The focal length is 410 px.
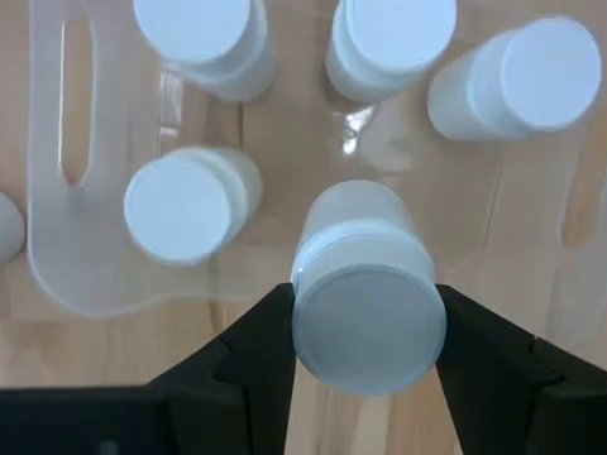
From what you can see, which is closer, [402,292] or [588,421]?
[588,421]

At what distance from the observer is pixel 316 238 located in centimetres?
11.4

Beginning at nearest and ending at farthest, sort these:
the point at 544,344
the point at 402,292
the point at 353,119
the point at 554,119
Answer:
1. the point at 544,344
2. the point at 402,292
3. the point at 554,119
4. the point at 353,119

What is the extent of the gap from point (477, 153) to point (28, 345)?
26.3 cm

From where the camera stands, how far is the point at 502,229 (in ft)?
0.711

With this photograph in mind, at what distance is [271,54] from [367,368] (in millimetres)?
133

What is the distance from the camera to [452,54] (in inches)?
7.88

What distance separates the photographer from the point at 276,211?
0.216 m

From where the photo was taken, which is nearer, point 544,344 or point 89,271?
point 544,344

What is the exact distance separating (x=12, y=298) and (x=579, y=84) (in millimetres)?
278

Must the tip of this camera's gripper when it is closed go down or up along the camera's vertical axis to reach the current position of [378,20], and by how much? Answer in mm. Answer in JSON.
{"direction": "up", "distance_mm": 85}

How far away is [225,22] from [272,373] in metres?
0.105

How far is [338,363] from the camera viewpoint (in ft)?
0.319

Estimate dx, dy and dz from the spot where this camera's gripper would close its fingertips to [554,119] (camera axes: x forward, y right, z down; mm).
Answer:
(25, 69, -57)

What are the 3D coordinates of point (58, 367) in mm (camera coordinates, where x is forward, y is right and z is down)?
(232, -135, 78)

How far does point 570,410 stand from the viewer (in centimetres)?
5.1

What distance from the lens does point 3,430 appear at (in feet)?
0.121

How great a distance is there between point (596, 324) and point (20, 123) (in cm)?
32.9

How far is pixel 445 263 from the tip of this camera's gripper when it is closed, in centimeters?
12.8

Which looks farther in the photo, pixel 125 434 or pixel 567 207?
pixel 567 207

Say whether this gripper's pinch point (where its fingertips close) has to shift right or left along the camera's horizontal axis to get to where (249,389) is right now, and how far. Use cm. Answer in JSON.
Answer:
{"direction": "left", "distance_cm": 2.4}

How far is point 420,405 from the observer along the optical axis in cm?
23.9

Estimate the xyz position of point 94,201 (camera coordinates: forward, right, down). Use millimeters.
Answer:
(215, -107, -13)

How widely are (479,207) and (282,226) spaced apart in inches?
4.17

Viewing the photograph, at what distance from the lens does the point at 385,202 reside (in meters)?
0.138

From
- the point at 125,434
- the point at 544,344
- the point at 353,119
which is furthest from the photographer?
the point at 353,119

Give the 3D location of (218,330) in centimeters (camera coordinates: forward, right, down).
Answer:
(22.9, -4.7, 5.7)
